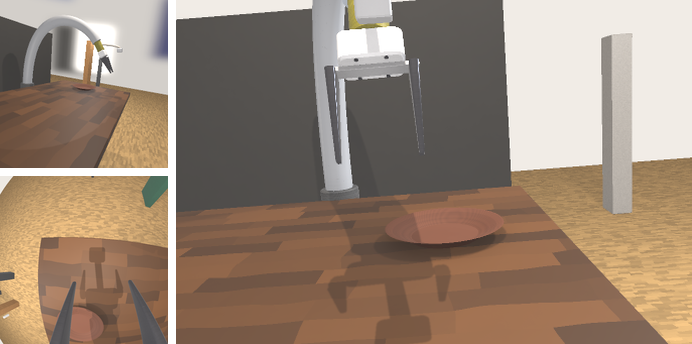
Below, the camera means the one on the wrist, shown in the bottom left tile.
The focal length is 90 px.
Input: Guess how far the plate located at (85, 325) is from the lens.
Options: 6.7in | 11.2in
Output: 11.2in
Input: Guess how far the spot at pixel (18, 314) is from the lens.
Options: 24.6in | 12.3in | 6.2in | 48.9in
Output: 48.9in
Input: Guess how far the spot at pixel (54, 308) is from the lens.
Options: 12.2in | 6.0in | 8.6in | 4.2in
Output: 12.2in
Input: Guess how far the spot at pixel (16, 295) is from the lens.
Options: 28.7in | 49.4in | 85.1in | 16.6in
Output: 49.4in
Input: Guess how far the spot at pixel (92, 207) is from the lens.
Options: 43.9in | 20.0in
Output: 43.9in
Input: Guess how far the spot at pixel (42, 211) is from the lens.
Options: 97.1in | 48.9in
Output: 48.9in
